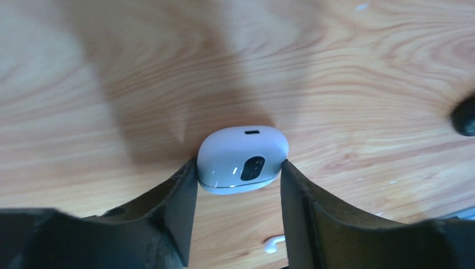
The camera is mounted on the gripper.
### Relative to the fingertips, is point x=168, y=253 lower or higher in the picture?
lower

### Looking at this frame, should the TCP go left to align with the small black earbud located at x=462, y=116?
nope

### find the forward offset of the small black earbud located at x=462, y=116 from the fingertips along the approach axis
0.059 m

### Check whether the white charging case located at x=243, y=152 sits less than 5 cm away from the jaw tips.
yep

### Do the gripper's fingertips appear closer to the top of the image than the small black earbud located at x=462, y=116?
nope

